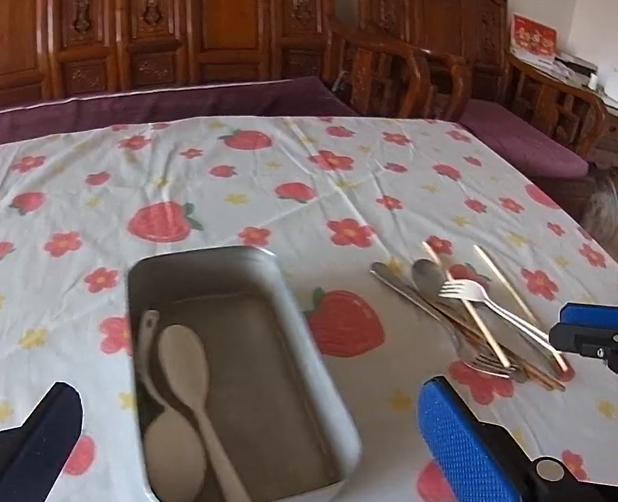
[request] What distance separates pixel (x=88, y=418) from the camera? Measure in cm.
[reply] 25.3
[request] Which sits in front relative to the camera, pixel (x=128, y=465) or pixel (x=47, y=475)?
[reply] pixel (x=47, y=475)
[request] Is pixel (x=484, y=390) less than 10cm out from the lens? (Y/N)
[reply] N
